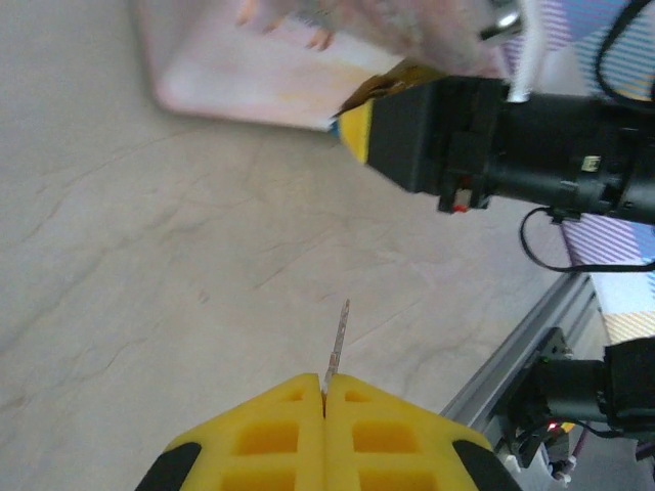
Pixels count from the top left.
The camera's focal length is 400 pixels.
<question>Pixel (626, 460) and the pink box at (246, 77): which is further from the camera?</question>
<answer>Pixel (626, 460)</answer>
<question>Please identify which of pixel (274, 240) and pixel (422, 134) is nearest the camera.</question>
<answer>Pixel (422, 134)</answer>
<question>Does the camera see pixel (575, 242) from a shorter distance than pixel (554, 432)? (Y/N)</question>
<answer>N</answer>
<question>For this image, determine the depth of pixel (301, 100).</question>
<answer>23.2 cm</answer>
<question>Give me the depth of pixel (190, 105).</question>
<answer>21.2 cm</answer>
